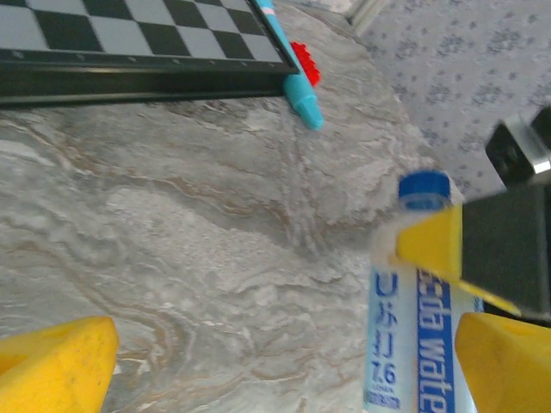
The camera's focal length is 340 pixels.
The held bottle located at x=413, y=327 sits 17cm from the camera.
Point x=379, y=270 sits 19cm from the camera.
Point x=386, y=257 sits 19cm from the camera.
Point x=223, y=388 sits 24cm from the camera.
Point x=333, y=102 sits 50cm from the camera.
